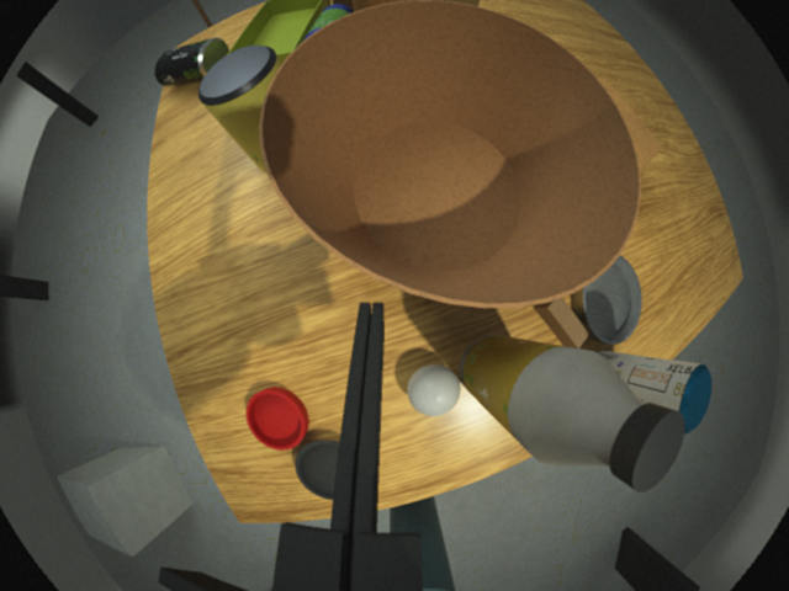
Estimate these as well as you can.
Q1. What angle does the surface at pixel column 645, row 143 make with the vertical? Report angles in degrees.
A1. 90°

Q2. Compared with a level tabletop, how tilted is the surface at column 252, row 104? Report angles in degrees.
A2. 90°

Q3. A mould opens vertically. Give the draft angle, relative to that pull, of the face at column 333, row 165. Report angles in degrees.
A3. 19°

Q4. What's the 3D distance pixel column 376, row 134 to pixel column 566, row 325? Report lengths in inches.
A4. 9.9 inches

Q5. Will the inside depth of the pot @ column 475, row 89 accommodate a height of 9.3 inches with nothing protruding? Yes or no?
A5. no

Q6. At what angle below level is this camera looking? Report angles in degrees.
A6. 86°

